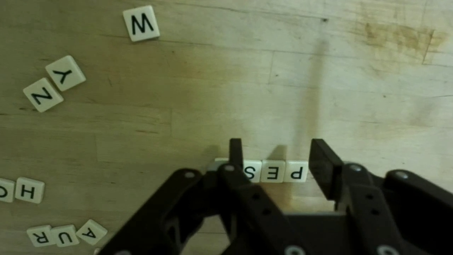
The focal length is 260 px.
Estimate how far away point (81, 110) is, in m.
0.187
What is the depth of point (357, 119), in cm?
20.0
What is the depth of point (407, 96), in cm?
19.5
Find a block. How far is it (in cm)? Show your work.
Pixel: (92, 232)
Edge pixels: (83, 225), (100, 239)
Size in pixels = √((100 - 83)² + (239 - 225)²) = 22 px
True size ≈ 1.9 cm
Distance from the camera = focal length · true size / size in pixels = 260 · 1.9 / 22 = 22.5 cm
